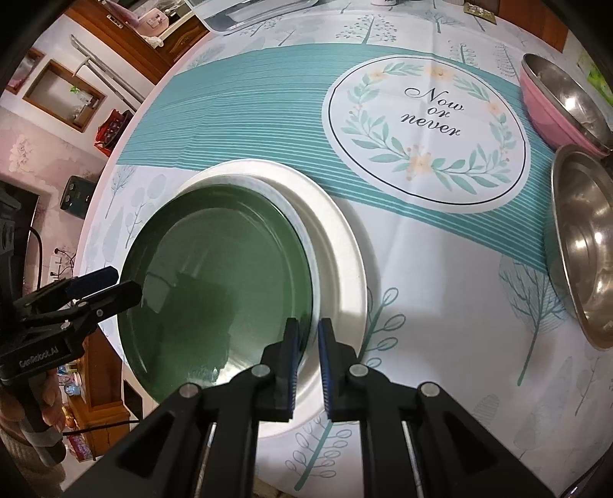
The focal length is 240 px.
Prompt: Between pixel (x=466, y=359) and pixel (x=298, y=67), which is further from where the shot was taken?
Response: From the camera's viewpoint, the farther of pixel (x=298, y=67) and pixel (x=466, y=359) is pixel (x=298, y=67).

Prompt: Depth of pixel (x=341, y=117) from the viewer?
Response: The image puts pixel (x=341, y=117) at a depth of 17.8 cm.

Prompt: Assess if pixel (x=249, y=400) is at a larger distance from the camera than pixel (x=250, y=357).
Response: Nope.

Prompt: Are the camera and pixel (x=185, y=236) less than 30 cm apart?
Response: Yep.

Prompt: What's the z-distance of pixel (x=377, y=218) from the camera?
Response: The estimated depth of pixel (x=377, y=218) from the camera is 15.5 cm.

